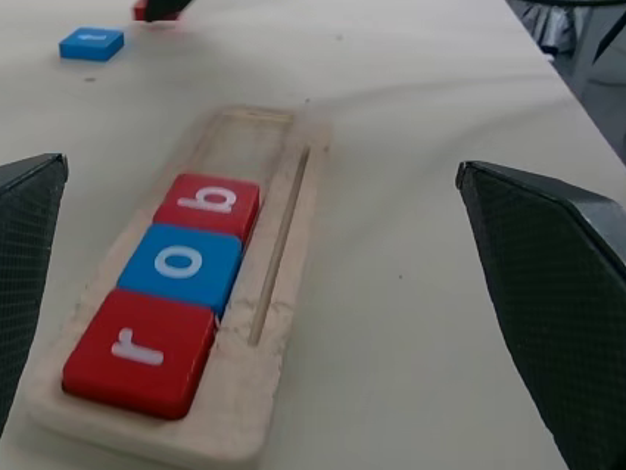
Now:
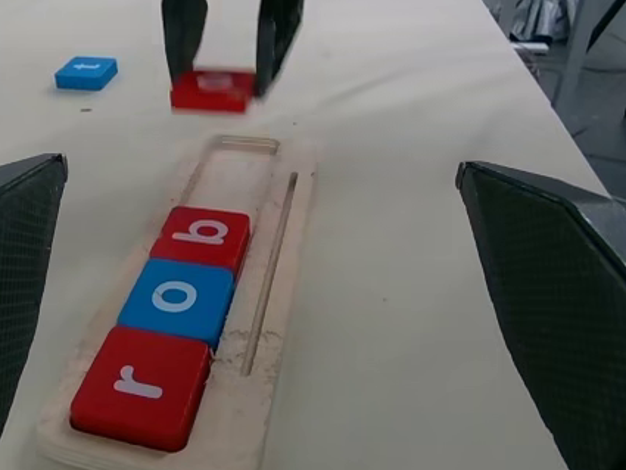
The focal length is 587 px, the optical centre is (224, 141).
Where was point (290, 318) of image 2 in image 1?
[301, 292]
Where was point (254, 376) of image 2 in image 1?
[262, 347]
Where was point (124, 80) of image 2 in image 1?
[130, 52]
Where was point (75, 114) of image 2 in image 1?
[79, 83]
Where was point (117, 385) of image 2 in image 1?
[114, 349]
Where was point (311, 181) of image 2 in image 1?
[324, 157]
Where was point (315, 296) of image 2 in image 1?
[327, 271]
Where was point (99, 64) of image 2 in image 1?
[105, 35]
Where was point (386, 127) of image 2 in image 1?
[402, 108]
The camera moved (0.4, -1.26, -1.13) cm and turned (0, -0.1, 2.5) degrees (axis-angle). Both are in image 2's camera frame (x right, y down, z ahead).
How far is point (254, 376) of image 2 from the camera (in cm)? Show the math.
Match in image 1: (262, 347)
Lens distortion: small
With the camera's turn undone = (262, 347) rotated by (0, 0.1, -2.5) degrees = (272, 345)
Disparity in y = 345 - 376 = -31 px
Pixels from centre = 345 - 141 = 204 px
Depth = (focal length × move down - pixels from centre × move ahead) / disparity = (587 × (-1.26) - 204 × (-1.13)) / (-31) = (-739.62 - (-230.52)) / (-31) = -509.1 / (-31) = 16.4 cm
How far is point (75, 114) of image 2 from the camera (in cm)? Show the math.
Match in image 1: (79, 83)
Lens distortion: small
With the camera's turn undone = (79, 83) rotated by (0, 0.1, -2.5) degrees = (78, 89)
Disparity in y = 89 - 114 = -25 px
Pixels from centre = 89 - 141 = -52 px
Depth = (focal length × move down - pixels from centre × move ahead) / disparity = (587 × (-1.26) - (-52) × (-1.13)) / (-25) = (-739.62 - 58.76) / (-25) = -798.38 / (-25) = 31.9 cm
